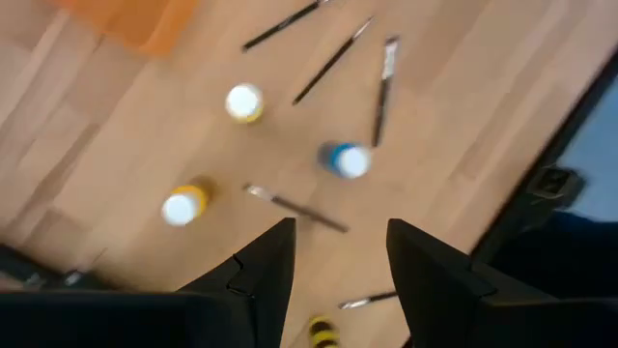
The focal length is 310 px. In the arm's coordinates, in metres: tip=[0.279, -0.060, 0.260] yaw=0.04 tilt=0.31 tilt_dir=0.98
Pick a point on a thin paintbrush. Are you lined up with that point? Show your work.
Thin paintbrush: pixel (346, 46)
Going straight down, the gripper lands at: (280, 170)
Gap right in the picture ≈ 0.079 m
Gap up in the picture ≈ 0.145 m
Picture right, in the arm's axes = (cos(yaw), sin(yaw)) = (cos(0.04), sin(0.04)) = (0.999, 0.040)
Picture up, in the arm's axes = (-sin(yaw), cos(yaw)) = (-0.040, 0.999)
Move = gap right × picture right + gap up × picture up = 0.079 × (0.999, 0.040) + 0.145 × (-0.040, 0.999) = (0.073, 0.148) m
Goal = tip + move = (0.279, -0.060) + (0.073, 0.148) = (0.352, 0.088) m
Length of the move = √(0.073² + 0.148²) = 0.165 m
Lined up (within 0.02 m)? 0.165 ≥ 0.02, so no
